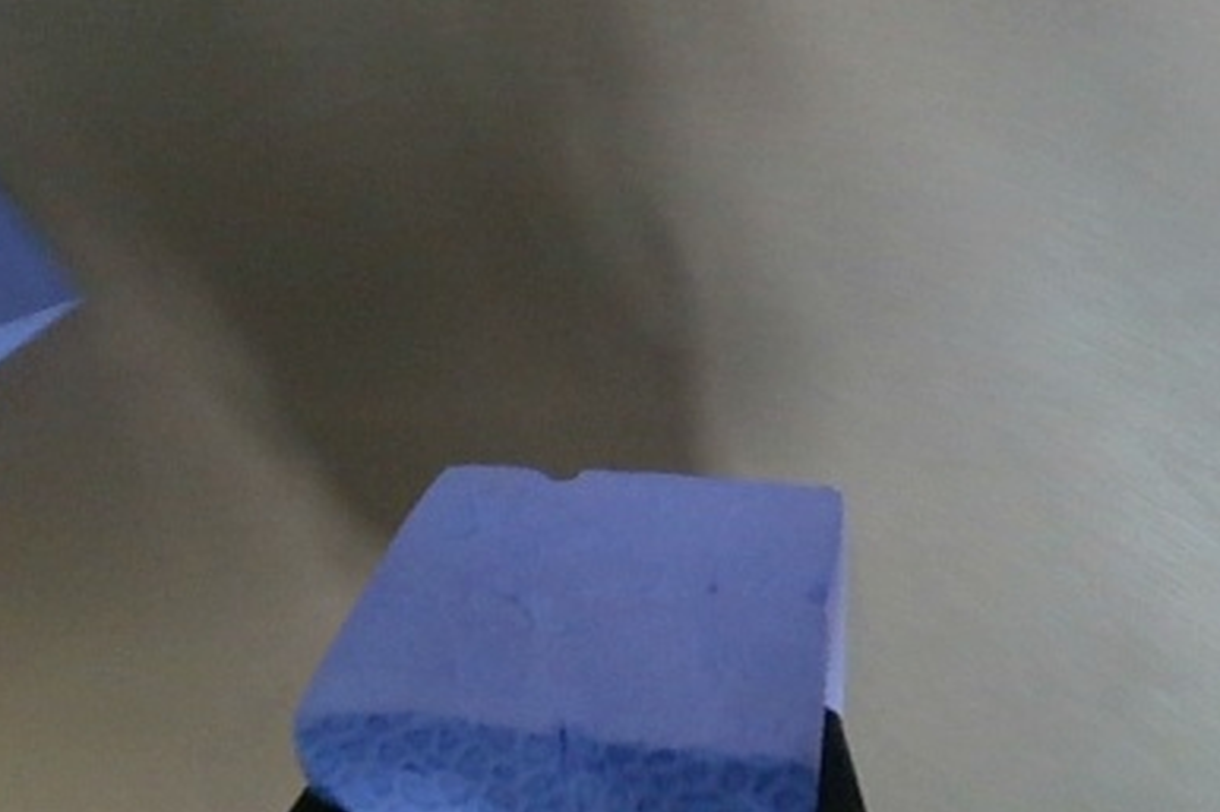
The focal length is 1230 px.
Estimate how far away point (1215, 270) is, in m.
0.22
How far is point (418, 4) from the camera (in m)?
0.22
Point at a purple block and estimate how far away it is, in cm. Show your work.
Pixel: (564, 699)
Edges: (307, 769), (815, 781)
Span in the image = √((815 − 307)² + (781 − 769)²) = 508 px
Physical span ≈ 5.3 cm
Depth = focal length × physical span / span in the image = 1230 × 5.3 / 508 = 12.8 cm
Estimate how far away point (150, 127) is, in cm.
22.8
